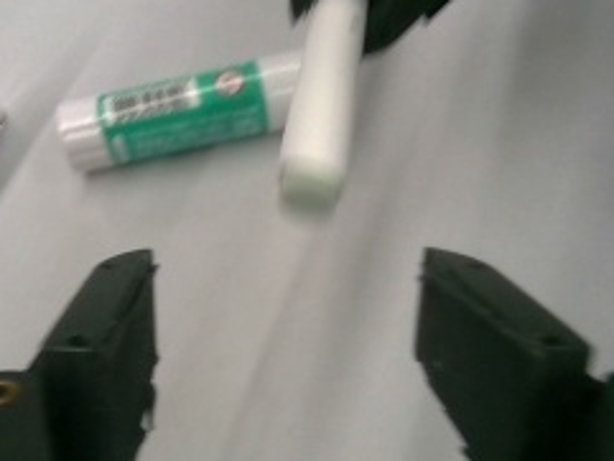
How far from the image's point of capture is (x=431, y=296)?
9.5 centimetres

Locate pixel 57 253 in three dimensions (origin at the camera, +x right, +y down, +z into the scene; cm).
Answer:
(-8.8, 0.8, 18.4)

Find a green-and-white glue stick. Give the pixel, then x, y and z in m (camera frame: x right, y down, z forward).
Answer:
(179,110), at (-0.043, -0.040, 0.184)

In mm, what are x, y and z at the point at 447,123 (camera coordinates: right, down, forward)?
(50, -39, 214)

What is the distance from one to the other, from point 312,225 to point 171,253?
49 millimetres

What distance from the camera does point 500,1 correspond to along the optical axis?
24.3 centimetres

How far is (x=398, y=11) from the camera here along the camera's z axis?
133 mm

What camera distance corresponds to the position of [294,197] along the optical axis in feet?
0.344

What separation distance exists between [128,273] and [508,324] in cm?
5.8

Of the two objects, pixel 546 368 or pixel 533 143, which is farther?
pixel 533 143

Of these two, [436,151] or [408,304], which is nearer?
[408,304]

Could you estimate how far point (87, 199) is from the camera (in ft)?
0.637

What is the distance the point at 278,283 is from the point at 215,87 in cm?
7.0

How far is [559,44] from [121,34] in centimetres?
17.6

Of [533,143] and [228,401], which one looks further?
[533,143]

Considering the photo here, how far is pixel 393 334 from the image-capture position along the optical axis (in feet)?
0.580

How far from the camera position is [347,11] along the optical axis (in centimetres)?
12.7

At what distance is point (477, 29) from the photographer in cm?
23.5
